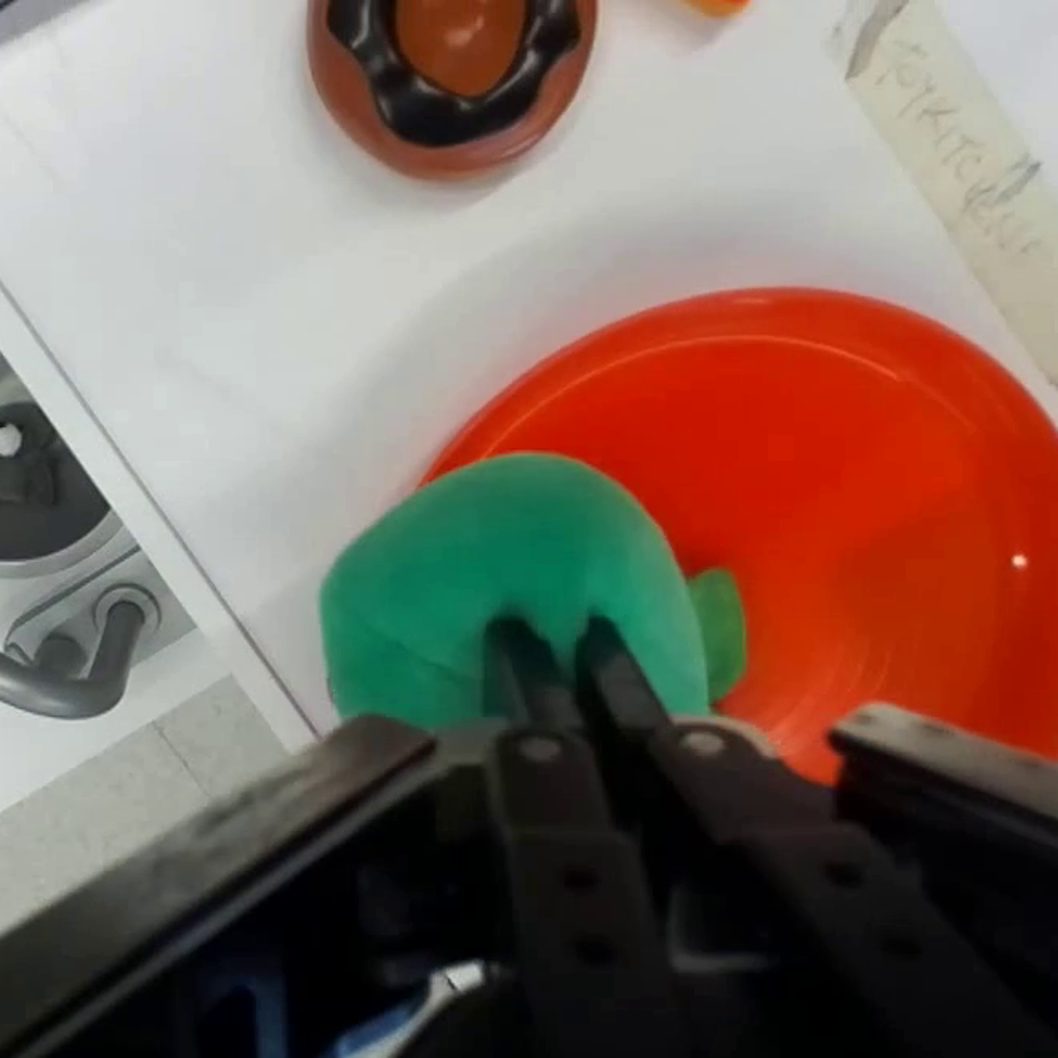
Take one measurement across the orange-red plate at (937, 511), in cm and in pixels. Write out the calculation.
True span ≈ 8.3 cm
Edge pixels: (741, 616), (962, 338)
Span in pixels = √((962 - 741)² + (616 - 338)²) = 355 px
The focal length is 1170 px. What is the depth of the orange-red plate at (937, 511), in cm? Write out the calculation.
Distance from the camera = focal length · true span / span in pixels = 1170 · 8.3 / 355 = 27.4 cm
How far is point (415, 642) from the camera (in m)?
0.174
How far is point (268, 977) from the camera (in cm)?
10.0
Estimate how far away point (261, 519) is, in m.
0.289
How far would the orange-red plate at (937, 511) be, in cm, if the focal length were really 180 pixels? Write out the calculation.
Distance from the camera = focal length · true span / span in pixels = 180 · 8.3 / 355 = 4.2 cm
